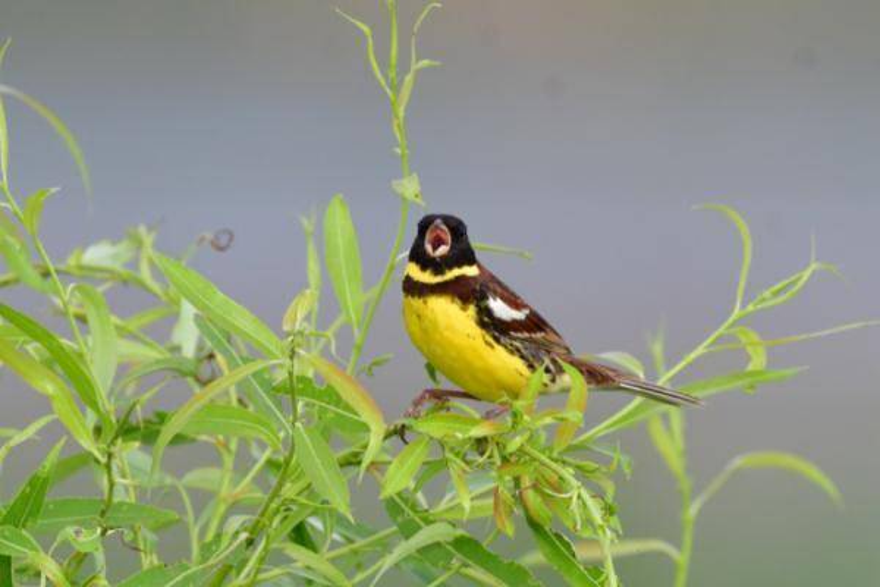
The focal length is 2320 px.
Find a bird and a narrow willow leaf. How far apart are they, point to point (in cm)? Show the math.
Bird: at (490, 329), depth: about 98.1 cm
Narrow willow leaf: at (616, 551), depth: about 86.2 cm
Gap across the image: about 9.2 cm
Depth gap = 98.1 - 86.2 = 11.9 cm
Straight-line distance = sqrt(gap across the image^2 + depth gap^2) = sqrt(9.2^2 + 11.9^2) = 15.0 cm
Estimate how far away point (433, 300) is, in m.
0.974
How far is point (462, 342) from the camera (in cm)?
96.6
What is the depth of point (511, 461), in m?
0.760
